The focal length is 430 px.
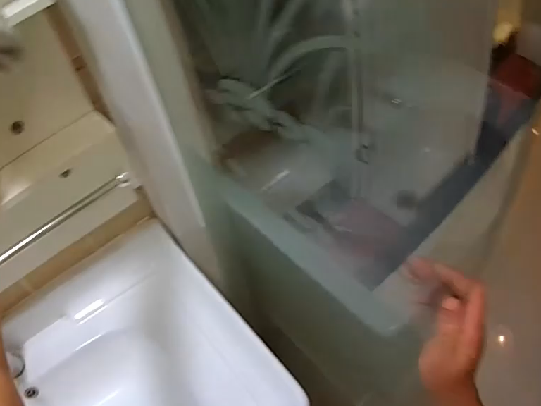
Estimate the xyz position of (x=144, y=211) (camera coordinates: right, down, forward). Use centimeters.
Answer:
(-24.6, 1.7, 81.8)

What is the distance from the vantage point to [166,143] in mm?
686

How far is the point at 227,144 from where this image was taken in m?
0.839

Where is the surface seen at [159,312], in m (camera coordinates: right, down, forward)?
(-0.203, 0.204, 0.765)

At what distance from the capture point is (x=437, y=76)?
4.960 ft

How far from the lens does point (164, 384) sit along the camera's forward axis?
2.421ft

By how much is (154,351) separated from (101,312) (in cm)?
13.7

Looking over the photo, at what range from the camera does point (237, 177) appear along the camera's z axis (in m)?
0.875

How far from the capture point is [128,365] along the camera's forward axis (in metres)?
0.762

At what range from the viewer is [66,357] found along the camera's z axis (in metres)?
0.749

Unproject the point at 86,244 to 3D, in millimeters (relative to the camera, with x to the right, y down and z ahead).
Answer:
(-351, 78, 771)

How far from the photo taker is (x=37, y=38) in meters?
0.529

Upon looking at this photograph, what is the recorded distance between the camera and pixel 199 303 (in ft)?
2.436
